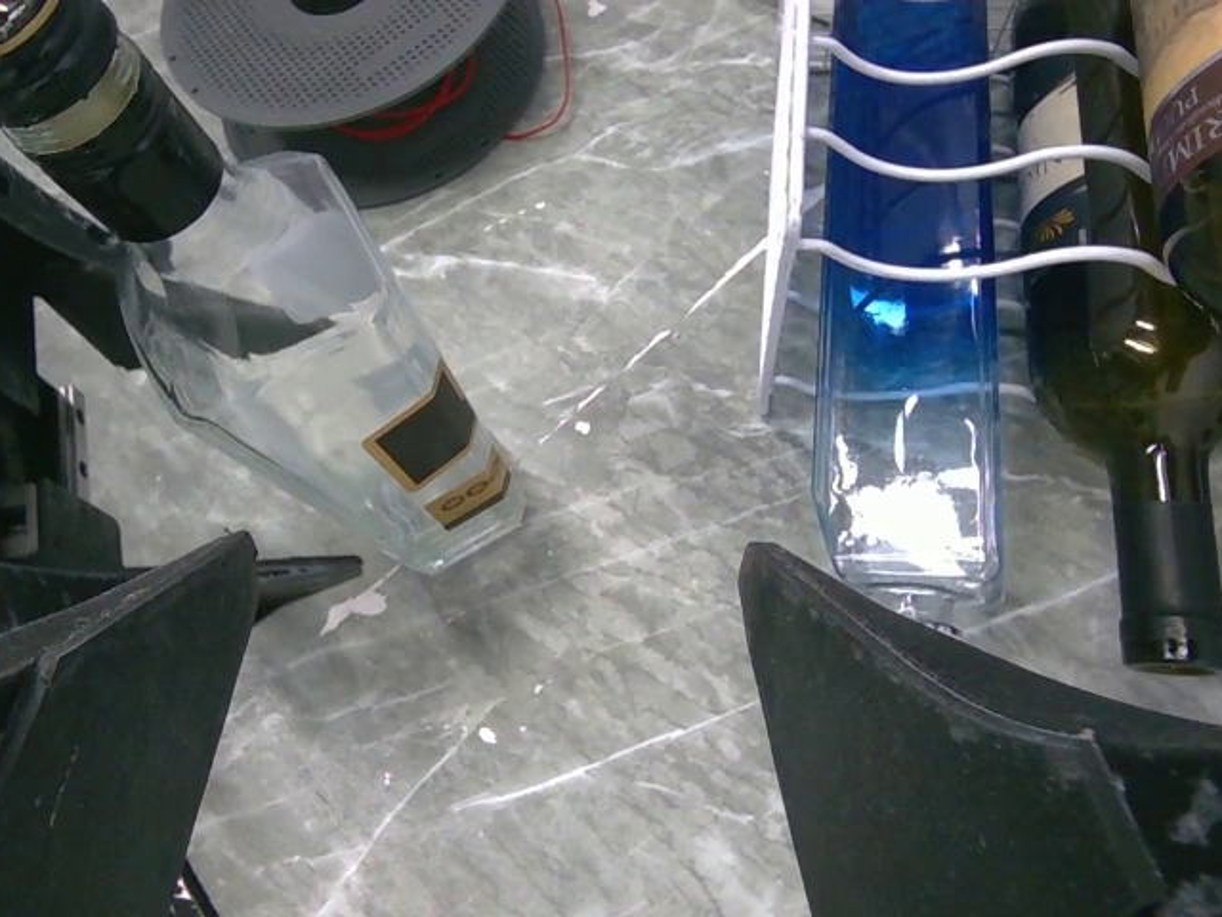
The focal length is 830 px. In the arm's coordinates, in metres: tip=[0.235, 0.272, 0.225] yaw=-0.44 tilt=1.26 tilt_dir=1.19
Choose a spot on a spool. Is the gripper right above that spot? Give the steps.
Spool: pixel (312, 71)
Going straight down, the gripper lands at: (620, 690)
Offset right in the picture ≈ -0.130 m
Offset up in the picture ≈ 0.289 m
Picture right, in the arm's axes = (cos(yaw), sin(yaw)) = (cos(-0.44), sin(-0.44)) = (0.905, -0.426)
Picture up, in the arm's axes = (-sin(yaw), cos(yaw)) = (0.426, 0.905)
Move = offset right × picture right + offset up × picture up = -0.130 × (0.905, -0.426) + 0.289 × (0.426, 0.905) = (0.005, 0.317) m
Goal = tip + move = (0.235, 0.272) + (0.005, 0.317) = (0.240, 0.589) m
Distance to move = √(0.005² + 0.317²) = 0.317 m
Lined up (within 0.02 m)? 0.317 ≥ 0.02, so no
